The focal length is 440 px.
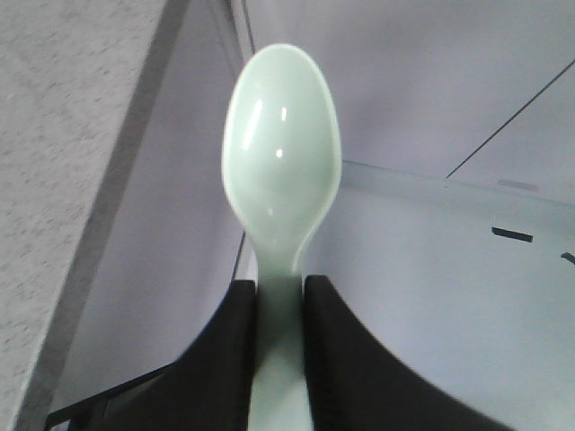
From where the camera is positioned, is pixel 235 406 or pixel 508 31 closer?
pixel 235 406

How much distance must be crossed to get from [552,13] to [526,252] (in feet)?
2.412

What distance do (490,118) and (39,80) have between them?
1.971 feet

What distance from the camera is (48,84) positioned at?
0.340 meters

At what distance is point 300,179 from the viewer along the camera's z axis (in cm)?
13.4

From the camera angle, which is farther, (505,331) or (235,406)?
(505,331)

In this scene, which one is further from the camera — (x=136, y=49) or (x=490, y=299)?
(x=490, y=299)

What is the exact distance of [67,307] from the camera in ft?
1.001

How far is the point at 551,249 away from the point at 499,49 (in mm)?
701

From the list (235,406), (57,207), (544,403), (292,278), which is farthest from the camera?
(544,403)

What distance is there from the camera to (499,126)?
2.270 feet

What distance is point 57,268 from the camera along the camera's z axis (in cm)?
30.0

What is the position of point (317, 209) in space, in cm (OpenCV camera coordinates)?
(1.2, 0.4, 13.2)

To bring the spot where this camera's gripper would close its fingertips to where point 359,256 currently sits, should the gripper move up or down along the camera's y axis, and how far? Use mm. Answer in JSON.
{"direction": "down", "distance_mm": 112}

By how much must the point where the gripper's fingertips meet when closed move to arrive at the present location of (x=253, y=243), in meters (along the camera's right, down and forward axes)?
(-0.007, -0.017, 0.006)

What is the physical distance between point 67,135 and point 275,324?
27.4cm

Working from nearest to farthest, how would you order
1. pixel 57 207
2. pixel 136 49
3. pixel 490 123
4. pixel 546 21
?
pixel 57 207, pixel 136 49, pixel 546 21, pixel 490 123

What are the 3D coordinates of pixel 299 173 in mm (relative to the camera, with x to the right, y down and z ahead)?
(7, -7, 134)

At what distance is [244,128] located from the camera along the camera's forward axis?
0.136 metres

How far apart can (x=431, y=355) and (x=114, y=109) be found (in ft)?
2.975

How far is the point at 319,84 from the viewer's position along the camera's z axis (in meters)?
0.140

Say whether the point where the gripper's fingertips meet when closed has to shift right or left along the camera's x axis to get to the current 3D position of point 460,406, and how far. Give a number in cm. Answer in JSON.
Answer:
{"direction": "right", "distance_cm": 2.6}

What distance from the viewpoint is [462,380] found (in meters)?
0.976

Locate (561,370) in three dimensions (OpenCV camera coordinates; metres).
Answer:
(0.610, 0.374, 0.967)

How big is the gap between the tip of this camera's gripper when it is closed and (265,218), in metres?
0.026

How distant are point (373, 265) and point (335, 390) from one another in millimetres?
1010

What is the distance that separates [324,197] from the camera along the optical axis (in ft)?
0.438
